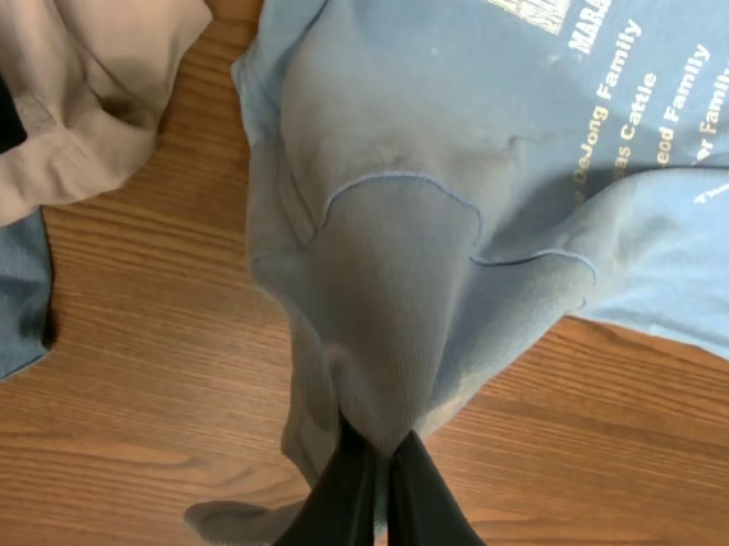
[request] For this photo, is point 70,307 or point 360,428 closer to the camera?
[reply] Point 360,428
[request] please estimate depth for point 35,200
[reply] Approx. 9.1 inches
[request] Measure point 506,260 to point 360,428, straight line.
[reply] Approx. 8.3 inches
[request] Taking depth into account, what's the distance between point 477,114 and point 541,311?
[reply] Approx. 4.6 inches
